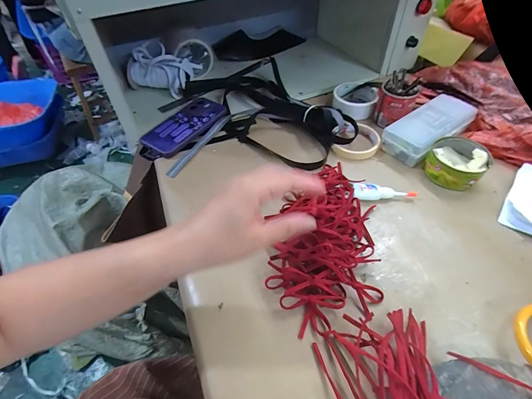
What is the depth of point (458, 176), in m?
0.44
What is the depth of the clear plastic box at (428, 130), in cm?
51.4
